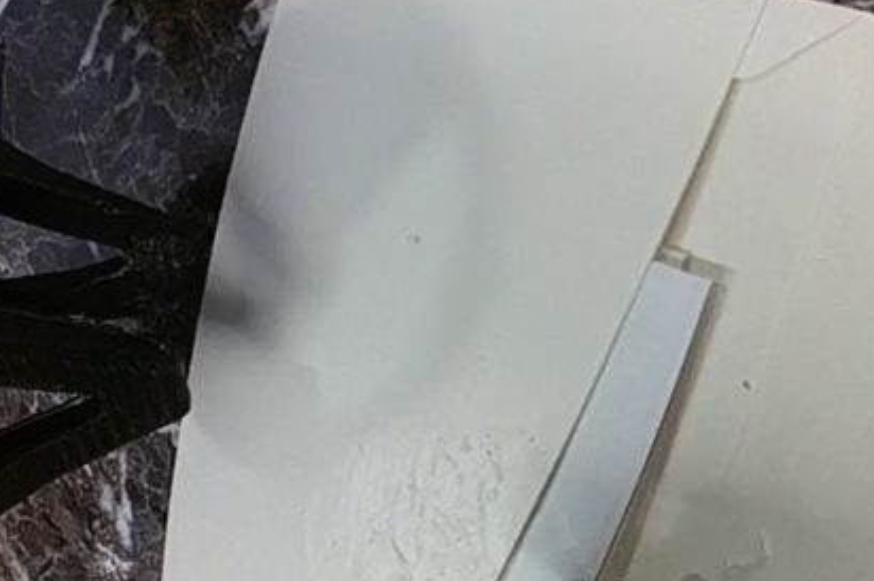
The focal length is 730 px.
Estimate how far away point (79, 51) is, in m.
0.178
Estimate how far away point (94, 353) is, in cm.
10.3
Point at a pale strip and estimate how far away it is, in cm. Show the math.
Location: (597, 459)
Opposite edges: (541, 494), (620, 527)
Size in pixels = sqrt((620 - 541)**2 + (527 - 494)**2) = 86 px
Actual size ~ 1.3 cm
Distance from the camera = focal length * actual size / size in pixels = 730 * 1.3 / 86 = 11.0 cm
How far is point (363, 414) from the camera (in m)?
0.126
